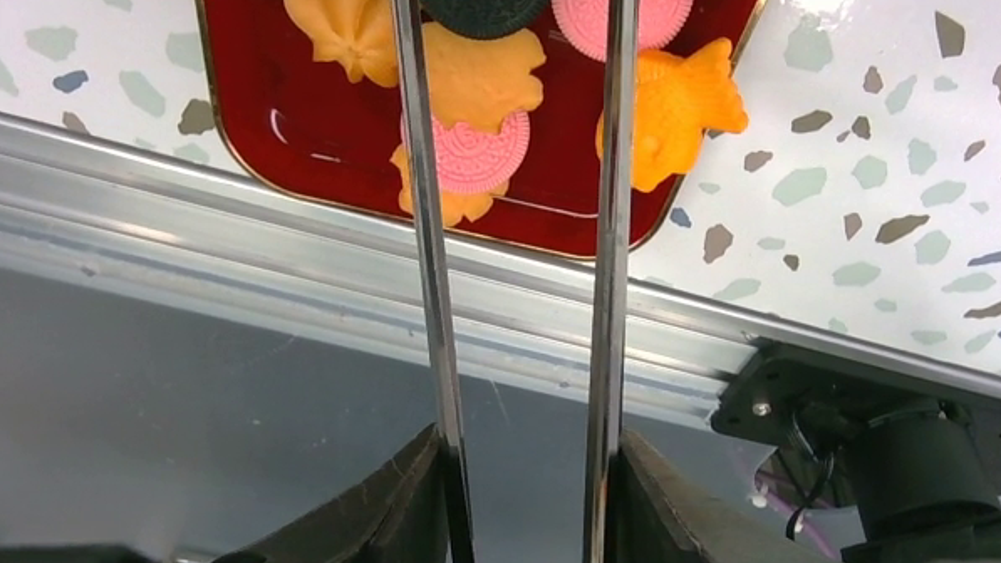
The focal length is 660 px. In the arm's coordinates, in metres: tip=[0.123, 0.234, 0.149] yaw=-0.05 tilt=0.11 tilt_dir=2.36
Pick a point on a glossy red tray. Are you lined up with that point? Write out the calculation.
Glossy red tray: at (307, 116)
Spot straight below the gripper: (563, 138)
Error right in the picture ≈ -0.096 m
Error up in the picture ≈ 0.005 m
Picture right, in the arm's axes = (cos(yaw), sin(yaw)) = (cos(-0.05), sin(-0.05)) = (0.999, -0.050)
Picture up, in the arm's axes = (-sin(yaw), cos(yaw)) = (0.050, 0.999)
Move = error right · picture right + error up · picture up = -0.096 · (0.999, -0.050) + 0.005 · (0.050, 0.999) = (-0.096, 0.010) m
Target = tip + move = (0.123, 0.234) + (-0.096, 0.010) = (0.027, 0.244) m
Distance to move = √((-0.096)² + 0.010²) = 0.097 m
Lined up (within 0.02 m)? 0.097 ≥ 0.02, so no
